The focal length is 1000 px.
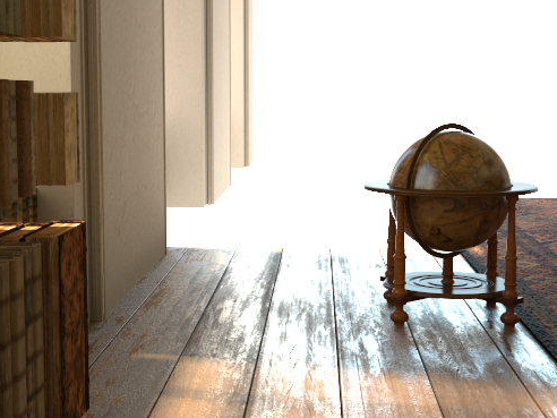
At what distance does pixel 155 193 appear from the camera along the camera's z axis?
985 cm

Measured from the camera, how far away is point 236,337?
6.95 metres

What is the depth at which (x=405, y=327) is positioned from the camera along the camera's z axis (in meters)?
7.26

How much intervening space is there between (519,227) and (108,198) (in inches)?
256

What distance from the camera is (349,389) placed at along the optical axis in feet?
18.9

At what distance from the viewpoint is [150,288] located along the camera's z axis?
866cm

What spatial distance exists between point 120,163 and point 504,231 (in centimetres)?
566

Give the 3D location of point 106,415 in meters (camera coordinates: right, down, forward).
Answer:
(-0.90, 1.08, 5.24)

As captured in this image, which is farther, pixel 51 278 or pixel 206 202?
pixel 206 202

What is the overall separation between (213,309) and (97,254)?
1.04 meters

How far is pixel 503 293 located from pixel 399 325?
30.5 inches

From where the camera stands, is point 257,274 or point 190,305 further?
point 257,274

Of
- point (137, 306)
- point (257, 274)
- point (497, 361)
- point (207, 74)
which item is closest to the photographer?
point (497, 361)

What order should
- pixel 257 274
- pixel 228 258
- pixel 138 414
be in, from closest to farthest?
pixel 138 414 → pixel 257 274 → pixel 228 258

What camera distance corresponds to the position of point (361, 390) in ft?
18.9

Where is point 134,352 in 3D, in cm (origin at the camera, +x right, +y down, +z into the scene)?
(-94, 94, 650)

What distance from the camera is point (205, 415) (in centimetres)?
526

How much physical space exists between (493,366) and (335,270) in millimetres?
3448

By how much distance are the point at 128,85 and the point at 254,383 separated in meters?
3.46

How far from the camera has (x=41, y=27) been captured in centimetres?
277

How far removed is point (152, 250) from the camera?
31.7 feet

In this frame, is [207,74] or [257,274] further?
[207,74]

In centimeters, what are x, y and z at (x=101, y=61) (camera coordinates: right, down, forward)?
(-130, -108, 727)
